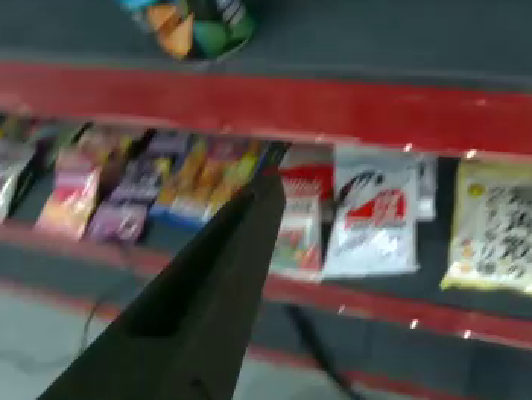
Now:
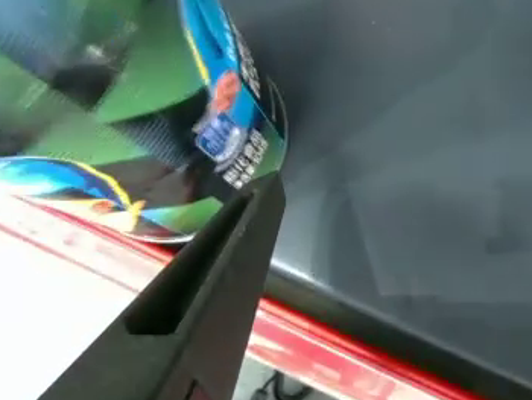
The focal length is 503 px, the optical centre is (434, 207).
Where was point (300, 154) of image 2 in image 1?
[264, 25]
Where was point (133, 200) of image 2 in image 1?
[189, 11]
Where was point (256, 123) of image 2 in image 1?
out of view
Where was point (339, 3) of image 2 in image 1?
out of view
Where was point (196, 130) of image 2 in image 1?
out of view
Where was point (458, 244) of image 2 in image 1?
[337, 35]
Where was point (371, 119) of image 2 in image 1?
[296, 7]
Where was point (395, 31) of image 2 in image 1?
out of view
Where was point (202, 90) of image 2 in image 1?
out of view
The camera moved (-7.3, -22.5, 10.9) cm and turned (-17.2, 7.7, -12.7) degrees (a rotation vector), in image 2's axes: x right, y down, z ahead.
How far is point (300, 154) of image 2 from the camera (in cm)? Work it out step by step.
Match in image 1: (264, 25)
Lens distortion: small
Without the rotation = (264, 25) rotated by (17.2, -7.7, 12.7) degrees = (218, -245)
Parallax in y = -245 − 154 = -399 px
Pixels from centre = -245 − 207 = -452 px
Depth = (focal length × move down − pixels from centre × move ahead) ÷ parallax = (503 × (-22.5) − (-452) × 10.9) ÷ (-399) = (-11317.5 − (-4926.8)) ÷ (-399) = -6390.7 ÷ (-399) = 16.0 cm
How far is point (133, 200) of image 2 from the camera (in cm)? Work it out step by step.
Match in image 1: (189, 11)
Lens distortion: small
Without the rotation = (189, 11) rotated by (17.2, -7.7, 12.7) degrees = (118, -300)
Parallax in y = -300 − 200 = -500 px
Pixels from centre = -300 − 207 = -507 px
Depth = (focal length × move down − pixels from centre × move ahead) ÷ parallax = (503 × (-22.5) − (-507) × 10.9) ÷ (-500) = (-11317.5 − (-5526.3)) ÷ (-500) = -5791.2 ÷ (-500) = 11.6 cm
